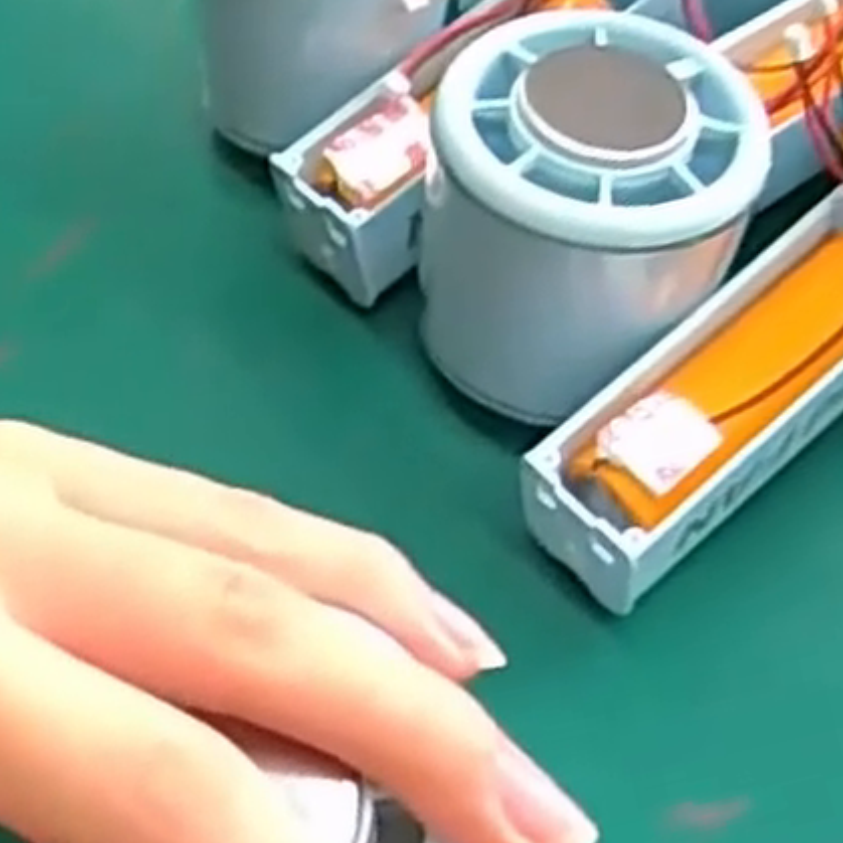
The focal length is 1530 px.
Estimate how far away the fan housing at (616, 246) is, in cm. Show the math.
Opposite edges: (558, 10), (558, 426)
Actual size ≈ 7.6 cm
Size in pixels = 426 − 10 = 416 px
Depth = focal length × actual size ÷ size in pixels = 1530 × 7.6 ÷ 416 = 28.0 cm
